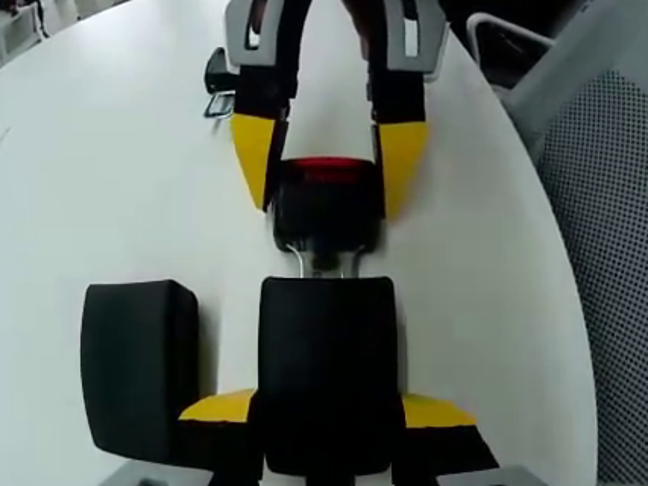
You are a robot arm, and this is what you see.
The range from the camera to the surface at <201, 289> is 14 cm.
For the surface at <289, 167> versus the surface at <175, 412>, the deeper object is the surface at <289, 167>.
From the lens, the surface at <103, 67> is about 27 cm away.
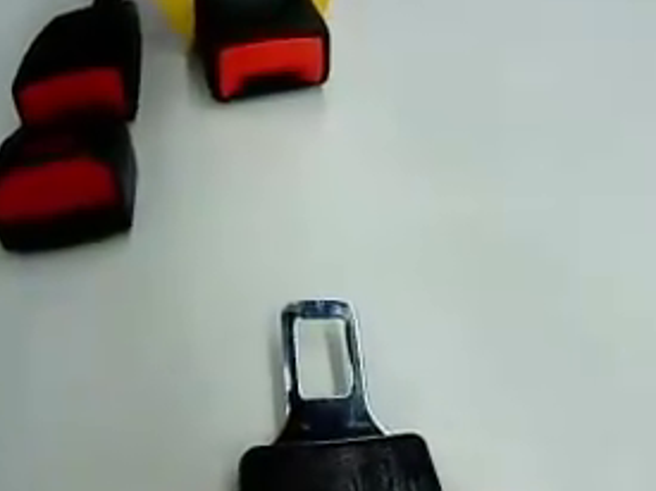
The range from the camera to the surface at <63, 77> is 16 cm.
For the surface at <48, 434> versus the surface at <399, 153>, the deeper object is the surface at <399, 153>.
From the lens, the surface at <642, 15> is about 33 cm away.
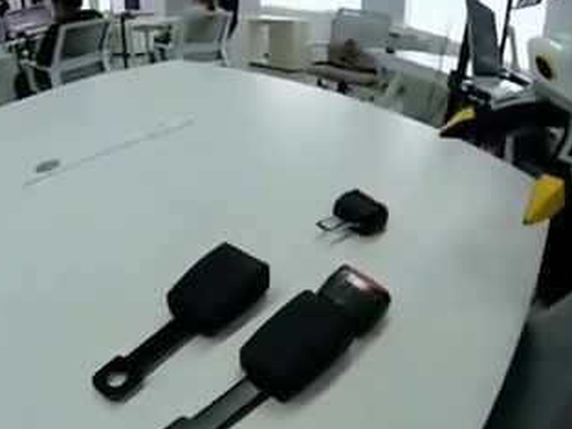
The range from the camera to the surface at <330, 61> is 321 cm.
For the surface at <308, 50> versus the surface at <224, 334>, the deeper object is the surface at <308, 50>.
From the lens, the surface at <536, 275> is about 40 cm away.
